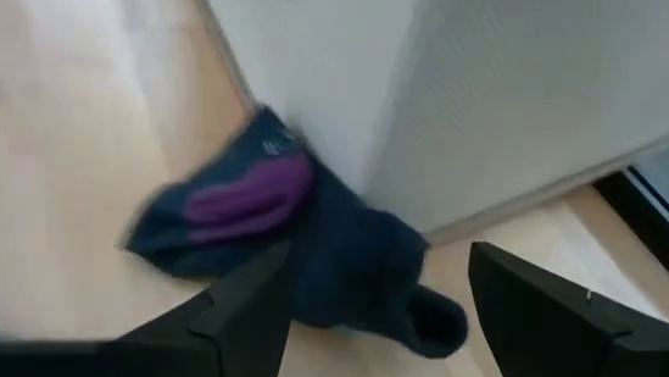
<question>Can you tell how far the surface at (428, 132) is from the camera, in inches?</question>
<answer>4.3 inches.</answer>
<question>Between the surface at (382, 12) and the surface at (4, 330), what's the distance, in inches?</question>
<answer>6.4 inches.</answer>
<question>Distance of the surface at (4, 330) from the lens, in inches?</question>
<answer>5.5 inches.</answer>
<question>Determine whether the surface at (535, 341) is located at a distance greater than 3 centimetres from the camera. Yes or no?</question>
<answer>Yes.</answer>
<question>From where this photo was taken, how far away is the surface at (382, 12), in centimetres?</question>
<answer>9.1 centimetres.</answer>
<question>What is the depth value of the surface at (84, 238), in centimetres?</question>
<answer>16.2 centimetres.</answer>
